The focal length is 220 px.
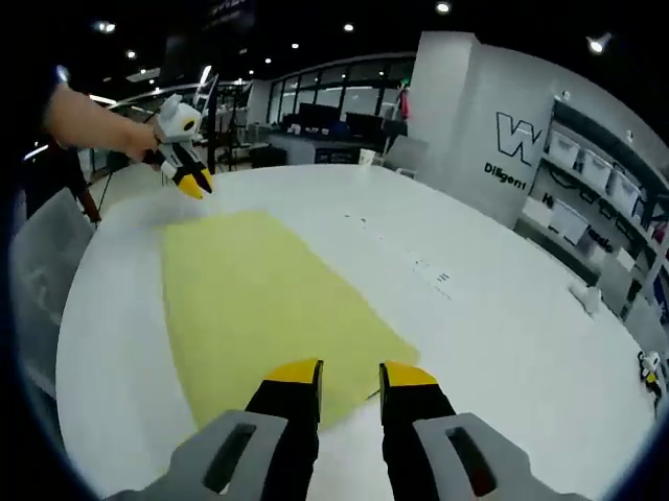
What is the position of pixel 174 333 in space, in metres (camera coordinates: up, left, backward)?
(-0.073, 0.176, -0.167)

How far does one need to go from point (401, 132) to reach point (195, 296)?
264.4cm

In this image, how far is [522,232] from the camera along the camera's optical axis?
5.641ft

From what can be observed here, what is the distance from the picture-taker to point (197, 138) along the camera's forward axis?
54.9 cm

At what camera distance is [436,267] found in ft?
1.149

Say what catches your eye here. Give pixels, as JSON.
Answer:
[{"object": "grey chair", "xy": [42, 267]}]

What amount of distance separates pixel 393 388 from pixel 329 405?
0.100 meters

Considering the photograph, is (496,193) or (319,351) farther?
(496,193)

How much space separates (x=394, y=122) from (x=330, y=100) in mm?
2756

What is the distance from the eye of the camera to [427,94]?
6.113ft

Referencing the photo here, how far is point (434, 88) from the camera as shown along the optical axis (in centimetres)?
176.4

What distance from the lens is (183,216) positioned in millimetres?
357

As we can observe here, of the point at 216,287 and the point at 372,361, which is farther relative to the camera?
the point at 216,287

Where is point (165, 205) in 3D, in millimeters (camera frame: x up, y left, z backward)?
(137, 438, -389)

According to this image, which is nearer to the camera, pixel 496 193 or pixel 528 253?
pixel 528 253

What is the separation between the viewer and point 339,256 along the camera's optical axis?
1.077ft

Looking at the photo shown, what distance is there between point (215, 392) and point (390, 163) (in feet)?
8.280

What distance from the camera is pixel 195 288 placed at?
0.723ft
